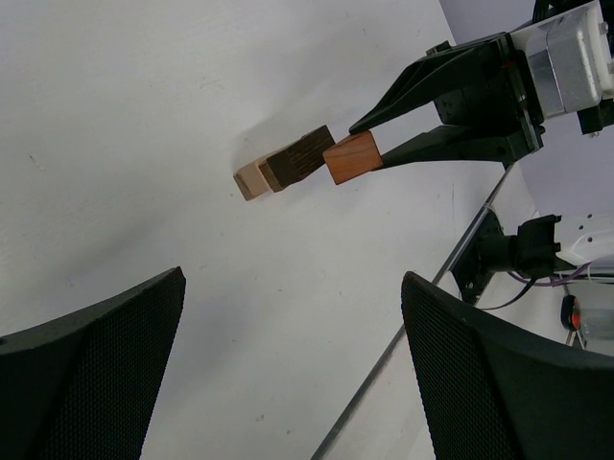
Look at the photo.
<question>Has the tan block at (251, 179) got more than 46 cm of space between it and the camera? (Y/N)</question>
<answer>N</answer>
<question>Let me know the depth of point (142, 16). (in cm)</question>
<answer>33.9 cm</answer>
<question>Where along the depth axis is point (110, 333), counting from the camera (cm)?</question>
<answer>9.4 cm</answer>
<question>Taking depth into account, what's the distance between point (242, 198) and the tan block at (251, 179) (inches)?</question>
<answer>1.2 in</answer>
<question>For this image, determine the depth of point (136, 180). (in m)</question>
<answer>0.320 m</answer>
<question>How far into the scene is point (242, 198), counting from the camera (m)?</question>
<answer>0.384 m</answer>
